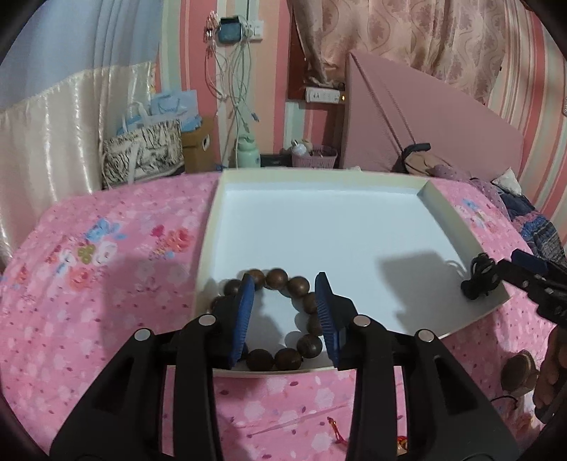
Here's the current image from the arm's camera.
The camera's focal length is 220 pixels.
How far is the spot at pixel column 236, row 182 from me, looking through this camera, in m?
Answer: About 0.286 metres
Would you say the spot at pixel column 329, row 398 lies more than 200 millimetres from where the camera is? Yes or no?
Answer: No
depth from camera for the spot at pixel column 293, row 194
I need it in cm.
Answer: About 29.4 centimetres
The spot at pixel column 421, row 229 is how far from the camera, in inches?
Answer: About 10.3 inches
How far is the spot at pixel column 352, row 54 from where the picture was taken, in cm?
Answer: About 63.2 centimetres
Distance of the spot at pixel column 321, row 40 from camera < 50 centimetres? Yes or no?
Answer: No
